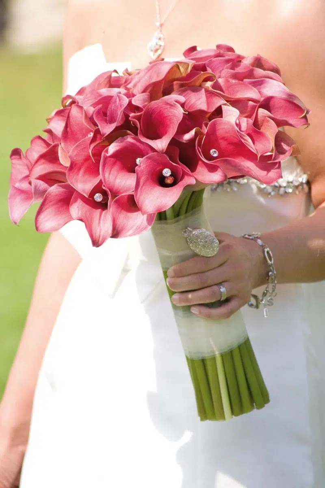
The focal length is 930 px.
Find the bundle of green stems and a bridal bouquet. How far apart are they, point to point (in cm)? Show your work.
Bundle of green stems: pixel (220, 370), depth ≈ 77.2 cm
Bridal bouquet: pixel (158, 173), depth ≈ 67.5 cm
Difference in the image plane ≈ 16.4 cm
Depth difference = 77.2 - 67.5 = 9.7 cm
Straight-line distance = √(difference in the image plane² + depth difference²) = √(16.4² + 9.7²) = 19.1 cm
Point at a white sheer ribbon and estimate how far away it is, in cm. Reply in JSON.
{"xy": [187, 321], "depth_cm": 76.7}
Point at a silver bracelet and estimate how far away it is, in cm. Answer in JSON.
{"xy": [271, 278], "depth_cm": 80.6}
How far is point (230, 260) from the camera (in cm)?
76.3
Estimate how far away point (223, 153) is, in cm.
68.6
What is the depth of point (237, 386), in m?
0.783
